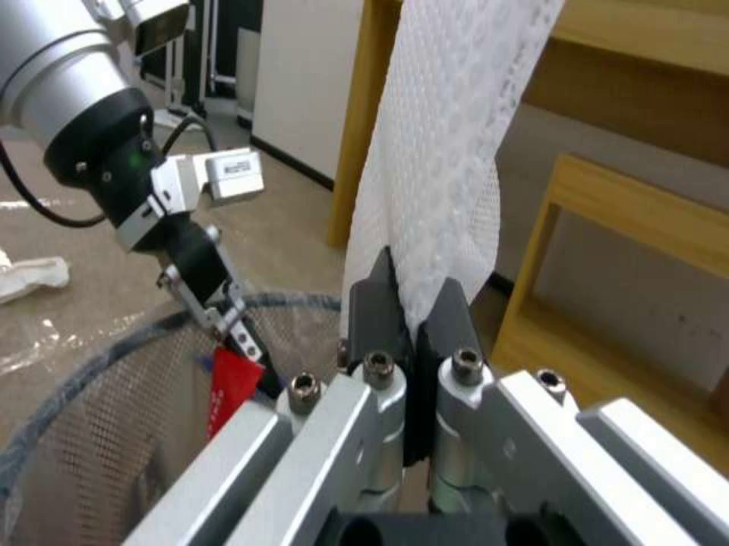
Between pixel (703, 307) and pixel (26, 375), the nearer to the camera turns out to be pixel (26, 375).
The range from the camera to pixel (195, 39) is 2479 millimetres.
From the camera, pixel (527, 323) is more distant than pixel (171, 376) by 782 millimetres.
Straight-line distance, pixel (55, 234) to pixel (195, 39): 1824 millimetres.
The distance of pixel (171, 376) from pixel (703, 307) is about 1496 millimetres.
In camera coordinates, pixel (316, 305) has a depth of 294 millimetres.
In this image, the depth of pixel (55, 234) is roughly 1043 millimetres.
